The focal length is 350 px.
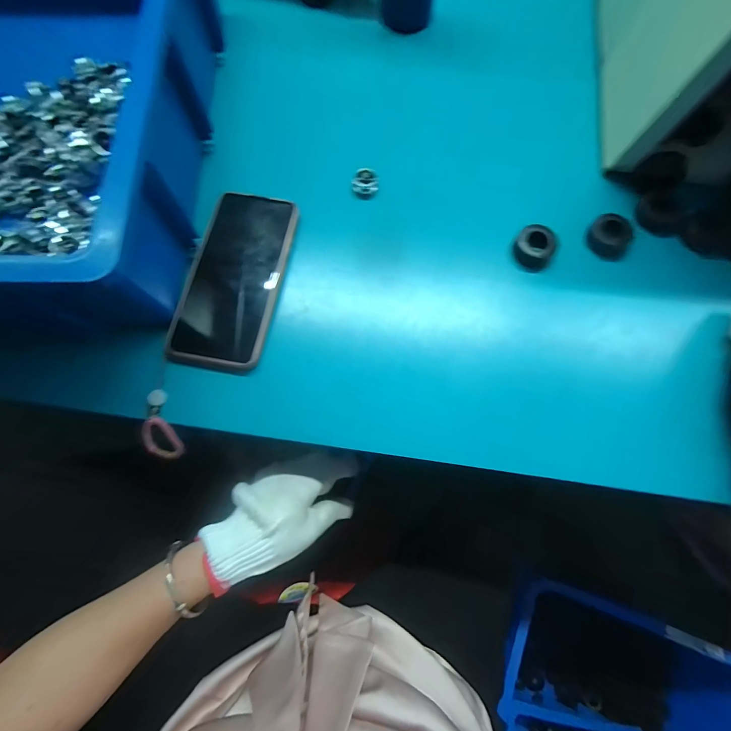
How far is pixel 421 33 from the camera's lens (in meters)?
0.448

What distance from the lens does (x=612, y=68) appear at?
38.3 cm

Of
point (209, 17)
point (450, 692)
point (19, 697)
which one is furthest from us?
point (209, 17)

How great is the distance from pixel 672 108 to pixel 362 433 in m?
0.383

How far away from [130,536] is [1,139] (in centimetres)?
77.0

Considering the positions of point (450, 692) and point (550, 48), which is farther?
point (550, 48)

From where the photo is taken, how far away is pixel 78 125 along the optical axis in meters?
0.355

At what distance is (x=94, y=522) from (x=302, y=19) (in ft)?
3.186

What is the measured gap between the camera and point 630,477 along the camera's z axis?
289 mm

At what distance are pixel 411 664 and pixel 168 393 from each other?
0.344m

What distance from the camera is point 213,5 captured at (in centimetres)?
40.4

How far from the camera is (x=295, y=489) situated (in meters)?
0.312

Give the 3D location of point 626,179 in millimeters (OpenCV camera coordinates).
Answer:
(265, -188, 353)

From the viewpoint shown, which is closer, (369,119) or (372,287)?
(372,287)

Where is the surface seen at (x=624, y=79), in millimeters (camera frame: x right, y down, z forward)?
(267, -295, 360)

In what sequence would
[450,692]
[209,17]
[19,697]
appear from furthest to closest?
1. [209,17]
2. [450,692]
3. [19,697]

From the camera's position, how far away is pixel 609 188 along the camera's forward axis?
35.6 centimetres

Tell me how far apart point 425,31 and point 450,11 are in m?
0.041

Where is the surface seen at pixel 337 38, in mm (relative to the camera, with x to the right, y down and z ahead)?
(-36, -416, 443)

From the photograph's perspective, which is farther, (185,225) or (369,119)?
(369,119)

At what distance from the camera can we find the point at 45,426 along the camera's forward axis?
2.092 feet

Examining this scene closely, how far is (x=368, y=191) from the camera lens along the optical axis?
35.5 cm

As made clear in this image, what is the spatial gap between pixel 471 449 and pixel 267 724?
256 millimetres
